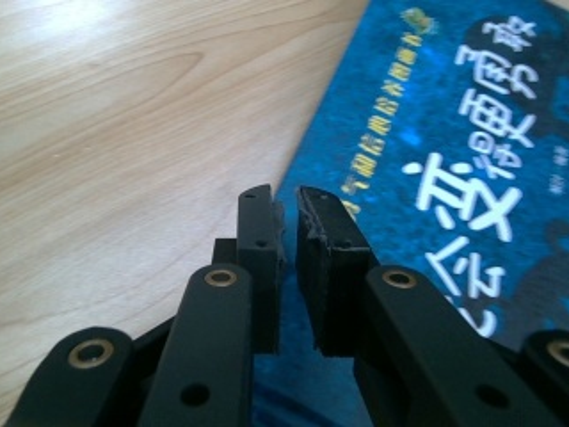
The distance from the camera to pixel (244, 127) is 16 centimetres.
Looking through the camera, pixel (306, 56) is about 18 centimetres away.
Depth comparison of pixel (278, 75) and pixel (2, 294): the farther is pixel (278, 75).
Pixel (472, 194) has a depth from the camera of 14 centimetres.
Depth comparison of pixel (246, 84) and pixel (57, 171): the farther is pixel (246, 84).
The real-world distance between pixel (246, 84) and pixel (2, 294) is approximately 12 centimetres.
